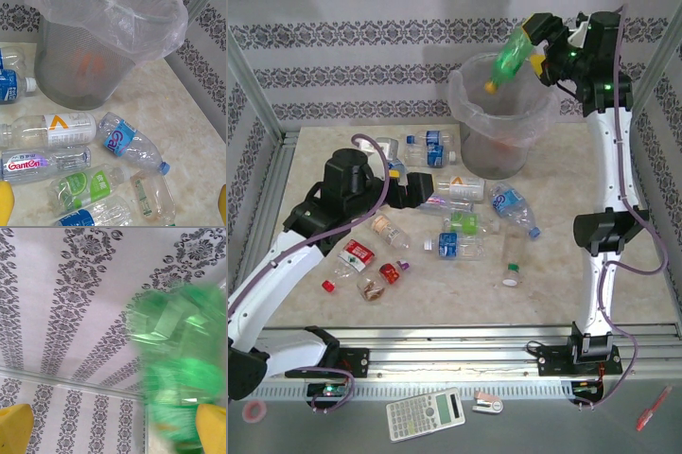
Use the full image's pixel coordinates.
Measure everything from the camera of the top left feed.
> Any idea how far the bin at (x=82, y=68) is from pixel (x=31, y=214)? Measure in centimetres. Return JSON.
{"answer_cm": 27.5}
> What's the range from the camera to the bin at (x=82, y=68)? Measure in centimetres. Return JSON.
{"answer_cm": 40.2}
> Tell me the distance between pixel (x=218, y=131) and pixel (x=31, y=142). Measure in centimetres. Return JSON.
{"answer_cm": 64.9}
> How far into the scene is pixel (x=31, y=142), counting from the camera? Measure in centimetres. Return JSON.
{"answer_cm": 38.4}
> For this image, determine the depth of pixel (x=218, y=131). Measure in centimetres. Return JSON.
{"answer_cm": 74.9}
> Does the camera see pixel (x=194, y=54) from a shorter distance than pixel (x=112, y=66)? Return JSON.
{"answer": false}
